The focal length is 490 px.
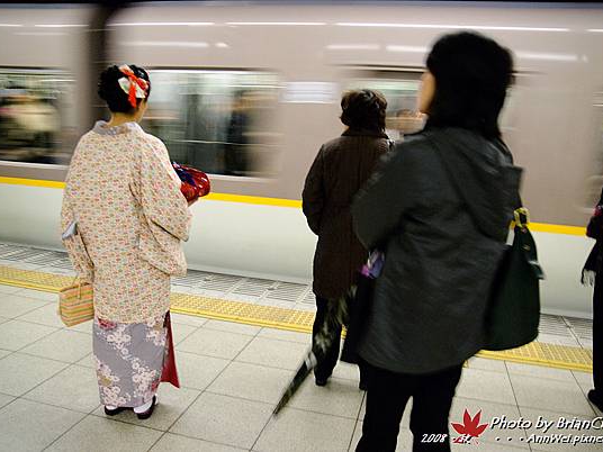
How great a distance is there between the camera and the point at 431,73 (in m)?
1.31

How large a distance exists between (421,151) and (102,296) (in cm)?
162

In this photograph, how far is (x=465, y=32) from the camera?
127cm

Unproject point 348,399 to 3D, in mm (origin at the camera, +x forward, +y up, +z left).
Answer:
(2651, -932, -251)

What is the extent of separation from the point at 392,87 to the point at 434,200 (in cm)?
272

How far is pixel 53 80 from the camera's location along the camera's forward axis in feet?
15.4

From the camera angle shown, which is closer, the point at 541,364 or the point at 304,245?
the point at 541,364

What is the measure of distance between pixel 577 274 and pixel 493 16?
2.06m

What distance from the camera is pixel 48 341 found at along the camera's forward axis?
318 cm

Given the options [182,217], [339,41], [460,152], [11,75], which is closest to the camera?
[460,152]

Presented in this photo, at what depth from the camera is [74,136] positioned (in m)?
4.69

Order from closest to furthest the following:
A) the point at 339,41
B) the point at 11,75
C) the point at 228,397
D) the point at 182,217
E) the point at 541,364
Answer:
the point at 182,217
the point at 228,397
the point at 541,364
the point at 339,41
the point at 11,75

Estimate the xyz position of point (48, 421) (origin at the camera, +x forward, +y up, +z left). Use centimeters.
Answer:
(235, -92, 119)

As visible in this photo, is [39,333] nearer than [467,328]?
No

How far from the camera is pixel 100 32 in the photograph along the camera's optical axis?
451cm

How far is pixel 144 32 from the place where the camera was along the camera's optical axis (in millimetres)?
4327

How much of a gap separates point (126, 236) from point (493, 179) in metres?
1.54

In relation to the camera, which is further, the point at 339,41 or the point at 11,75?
the point at 11,75

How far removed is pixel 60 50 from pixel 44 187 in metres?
1.29

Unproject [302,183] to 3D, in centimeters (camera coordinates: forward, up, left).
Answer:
(407, 35, -1)

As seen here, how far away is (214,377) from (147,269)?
932 mm

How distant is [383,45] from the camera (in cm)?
375

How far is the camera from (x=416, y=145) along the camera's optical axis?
1.28 metres
